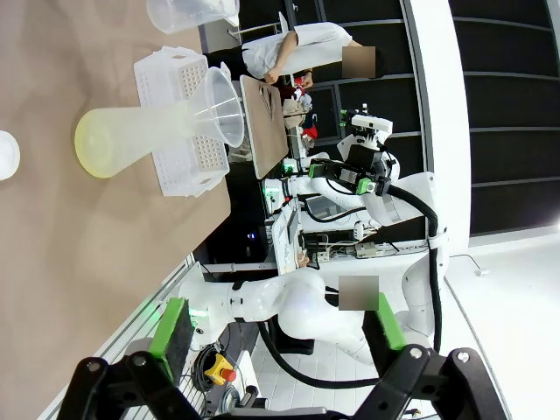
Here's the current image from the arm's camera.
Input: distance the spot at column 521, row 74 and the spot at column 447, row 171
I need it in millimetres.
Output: Approx. 2109 mm.
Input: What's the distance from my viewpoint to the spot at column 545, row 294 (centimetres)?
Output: Approx. 278.9 cm.
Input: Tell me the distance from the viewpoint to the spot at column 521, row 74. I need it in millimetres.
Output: Approx. 3484 mm.
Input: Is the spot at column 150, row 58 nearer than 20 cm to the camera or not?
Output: No.
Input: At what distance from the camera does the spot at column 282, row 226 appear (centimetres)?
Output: Approx. 210.0 cm.
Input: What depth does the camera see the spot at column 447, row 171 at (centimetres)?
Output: Approx. 405.7 cm.
